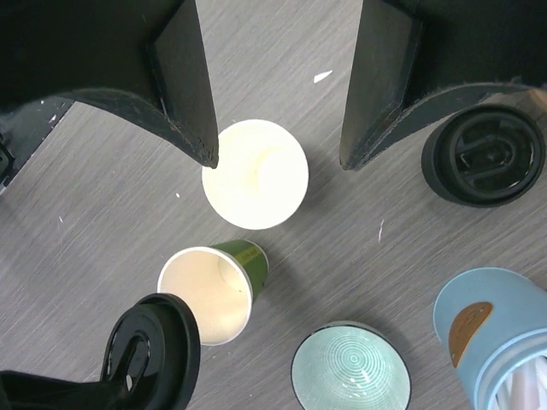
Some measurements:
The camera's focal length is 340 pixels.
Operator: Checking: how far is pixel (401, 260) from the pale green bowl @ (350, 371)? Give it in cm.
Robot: 13cm
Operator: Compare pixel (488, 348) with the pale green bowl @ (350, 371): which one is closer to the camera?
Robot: pixel (488, 348)
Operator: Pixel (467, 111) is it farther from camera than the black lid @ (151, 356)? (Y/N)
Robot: Y
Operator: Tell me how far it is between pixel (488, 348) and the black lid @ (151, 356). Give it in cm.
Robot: 23cm
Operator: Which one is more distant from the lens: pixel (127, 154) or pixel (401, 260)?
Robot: pixel (127, 154)
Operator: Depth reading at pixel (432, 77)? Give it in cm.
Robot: 6cm
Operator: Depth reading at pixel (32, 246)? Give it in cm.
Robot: 48cm
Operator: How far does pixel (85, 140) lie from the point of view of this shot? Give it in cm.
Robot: 44cm
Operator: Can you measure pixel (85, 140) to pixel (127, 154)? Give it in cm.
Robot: 7cm
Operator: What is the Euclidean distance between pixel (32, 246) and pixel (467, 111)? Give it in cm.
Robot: 56cm
